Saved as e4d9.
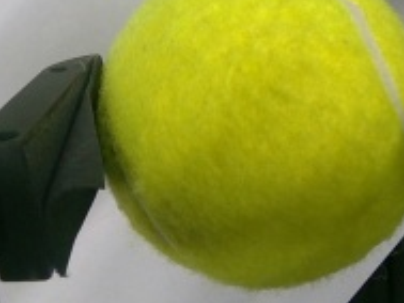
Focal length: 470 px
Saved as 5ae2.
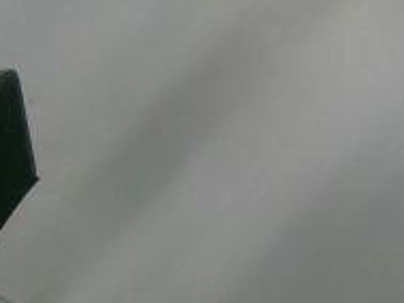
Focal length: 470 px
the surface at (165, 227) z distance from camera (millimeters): 202
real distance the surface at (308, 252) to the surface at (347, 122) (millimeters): 60
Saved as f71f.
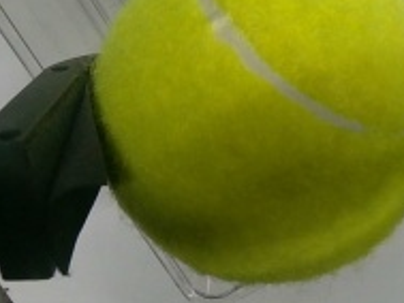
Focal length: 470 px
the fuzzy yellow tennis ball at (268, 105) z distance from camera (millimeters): 70
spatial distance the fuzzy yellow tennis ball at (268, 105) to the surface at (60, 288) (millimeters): 193
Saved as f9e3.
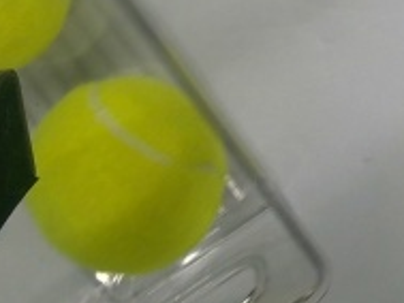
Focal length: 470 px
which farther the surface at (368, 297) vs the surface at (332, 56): surface at (368, 297)
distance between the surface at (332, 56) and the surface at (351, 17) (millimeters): 18
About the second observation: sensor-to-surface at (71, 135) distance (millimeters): 193
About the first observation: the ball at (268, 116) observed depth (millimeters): 69
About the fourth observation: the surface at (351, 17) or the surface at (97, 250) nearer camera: surface at (97, 250)
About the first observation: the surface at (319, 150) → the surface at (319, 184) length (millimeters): 5
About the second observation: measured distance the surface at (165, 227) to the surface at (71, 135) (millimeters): 55
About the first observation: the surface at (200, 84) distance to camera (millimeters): 69
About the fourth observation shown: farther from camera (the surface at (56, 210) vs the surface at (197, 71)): surface at (197, 71)
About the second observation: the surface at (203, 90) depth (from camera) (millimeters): 188
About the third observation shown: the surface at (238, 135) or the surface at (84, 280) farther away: surface at (84, 280)
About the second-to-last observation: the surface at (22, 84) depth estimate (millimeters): 198
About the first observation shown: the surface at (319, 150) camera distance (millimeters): 70
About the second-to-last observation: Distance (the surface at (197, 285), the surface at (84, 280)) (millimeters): 54
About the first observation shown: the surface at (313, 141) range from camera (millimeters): 70
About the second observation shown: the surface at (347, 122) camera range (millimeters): 192
